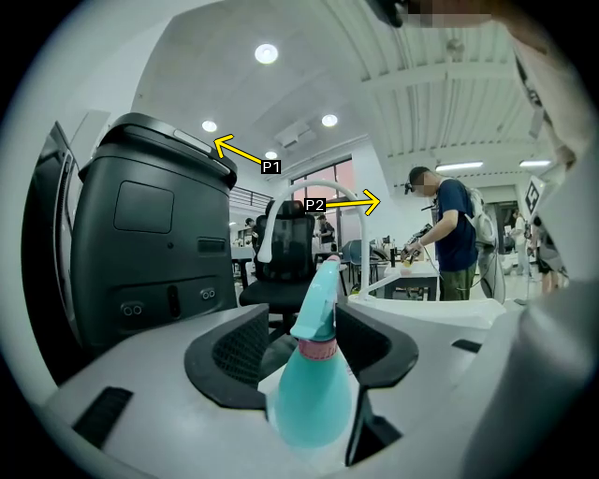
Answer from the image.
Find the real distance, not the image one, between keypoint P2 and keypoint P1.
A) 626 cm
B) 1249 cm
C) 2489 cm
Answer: A
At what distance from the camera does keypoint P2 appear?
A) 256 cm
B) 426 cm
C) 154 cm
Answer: B
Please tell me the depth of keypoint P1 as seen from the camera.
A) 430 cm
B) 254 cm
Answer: A
